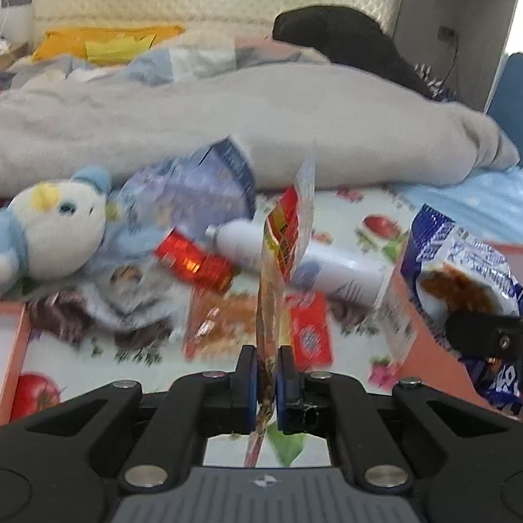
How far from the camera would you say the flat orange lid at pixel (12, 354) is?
About 32.7 centimeters

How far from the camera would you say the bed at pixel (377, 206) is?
About 71.3 centimeters

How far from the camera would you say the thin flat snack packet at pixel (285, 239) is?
About 14.7 centimeters

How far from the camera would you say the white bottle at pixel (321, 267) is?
About 48.7 centimeters

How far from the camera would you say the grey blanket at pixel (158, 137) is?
About 63.2 centimeters

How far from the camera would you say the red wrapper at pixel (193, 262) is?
About 50.2 centimeters

